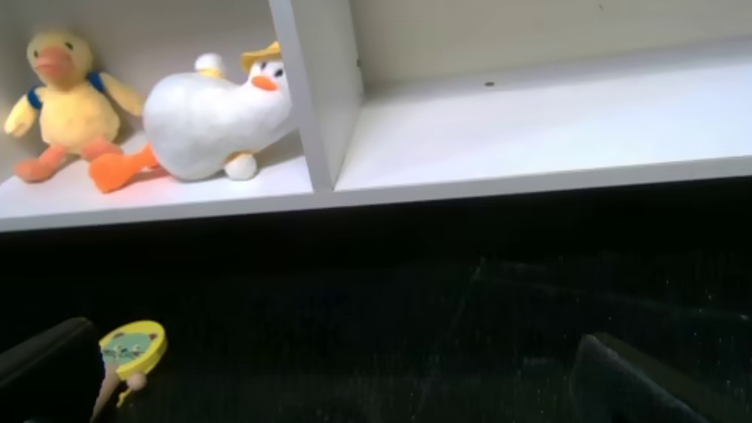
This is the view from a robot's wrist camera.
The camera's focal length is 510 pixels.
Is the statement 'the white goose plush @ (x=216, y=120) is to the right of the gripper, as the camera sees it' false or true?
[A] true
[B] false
[B] false

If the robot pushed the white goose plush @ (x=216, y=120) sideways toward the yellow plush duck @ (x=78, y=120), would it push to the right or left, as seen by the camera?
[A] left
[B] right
[A] left

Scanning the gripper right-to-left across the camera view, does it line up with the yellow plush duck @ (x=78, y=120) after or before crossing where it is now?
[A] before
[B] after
[B] after

